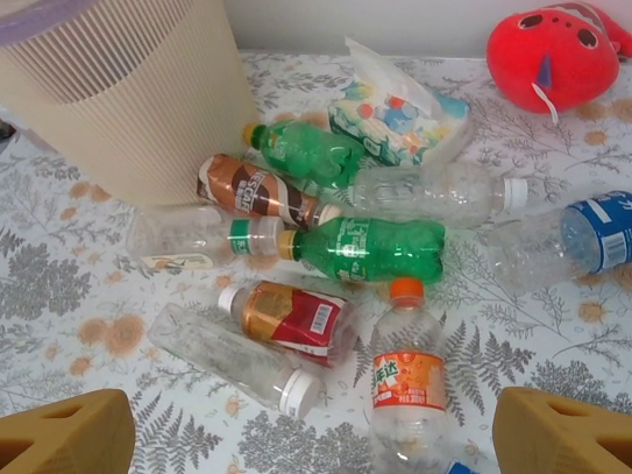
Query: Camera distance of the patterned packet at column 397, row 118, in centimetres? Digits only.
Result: 48.8
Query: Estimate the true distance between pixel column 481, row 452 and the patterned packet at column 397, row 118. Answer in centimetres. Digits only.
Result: 32.6
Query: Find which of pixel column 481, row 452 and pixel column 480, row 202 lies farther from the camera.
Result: pixel column 480, row 202
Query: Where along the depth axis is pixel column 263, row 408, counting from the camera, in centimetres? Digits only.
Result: 42.0
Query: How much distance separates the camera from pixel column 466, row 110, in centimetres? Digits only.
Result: 49.1
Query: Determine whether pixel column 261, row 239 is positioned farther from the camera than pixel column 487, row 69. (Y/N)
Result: N
